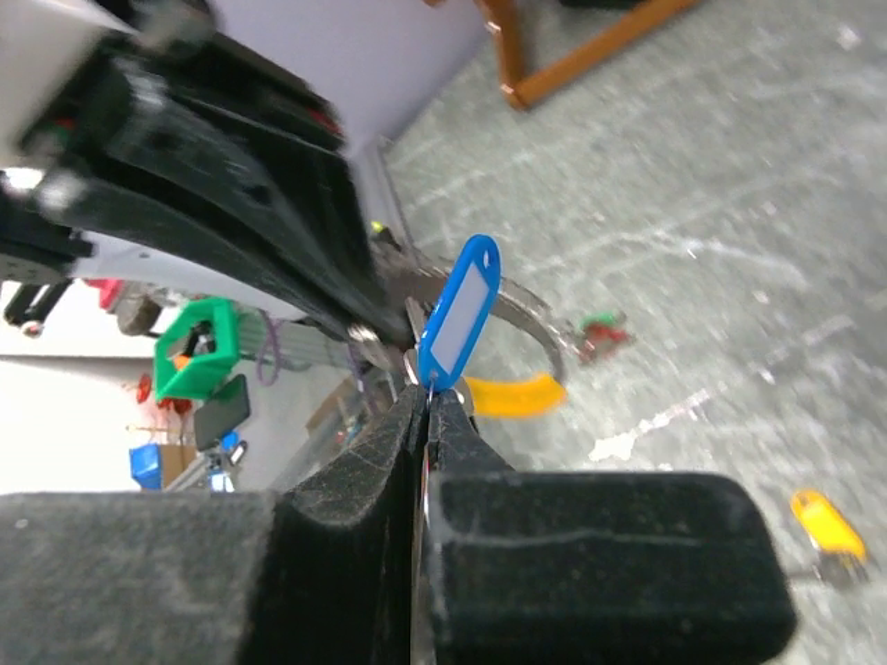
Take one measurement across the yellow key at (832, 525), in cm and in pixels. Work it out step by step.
Actual span: about 2.4 cm
Opposite edges: (814, 541), (843, 517)
Span in pixels = sqrt((843 - 814)^2 + (541 - 517)^2) = 38 px
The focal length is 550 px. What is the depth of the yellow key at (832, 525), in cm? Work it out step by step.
Distance = focal length * actual span / span in pixels = 550 * 2.4 / 38 = 34.7 cm
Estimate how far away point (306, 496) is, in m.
0.075
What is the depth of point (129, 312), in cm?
170.3
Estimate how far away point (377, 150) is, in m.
0.780
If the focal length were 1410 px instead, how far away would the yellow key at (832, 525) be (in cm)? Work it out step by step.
Distance = focal length * actual span / span in pixels = 1410 * 2.4 / 38 = 89.1 cm
